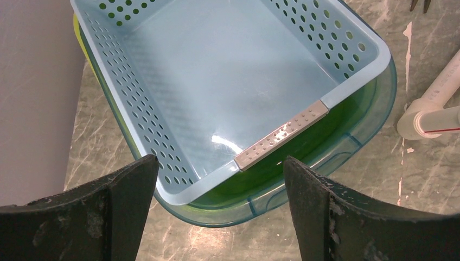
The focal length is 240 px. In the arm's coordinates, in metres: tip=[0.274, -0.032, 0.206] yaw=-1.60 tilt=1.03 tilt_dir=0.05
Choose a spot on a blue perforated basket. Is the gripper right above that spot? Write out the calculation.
Blue perforated basket: pixel (229, 70)
Going straight down, the gripper lands at: (227, 160)
Error right in the image ≈ -0.014 m
Error up in the image ≈ 0.115 m
Image right, in the arm's axes = (cos(yaw), sin(yaw)) = (cos(-1.60), sin(-1.60)) = (-0.029, -1.000)
Image up, in the arm's axes = (-sin(yaw), cos(yaw)) = (1.000, -0.029)
Move = error right × image right + error up × image up = -0.014 × (-0.029, -1.000) + 0.115 × (1.000, -0.029) = (0.115, 0.011) m
Target = tip + move = (0.274, -0.032) + (0.115, 0.011) = (0.389, -0.021) m
Distance to move = √(0.115² + 0.011²) = 0.116 m
Lined up (within 0.02 m)? 0.116 ≥ 0.02, so no
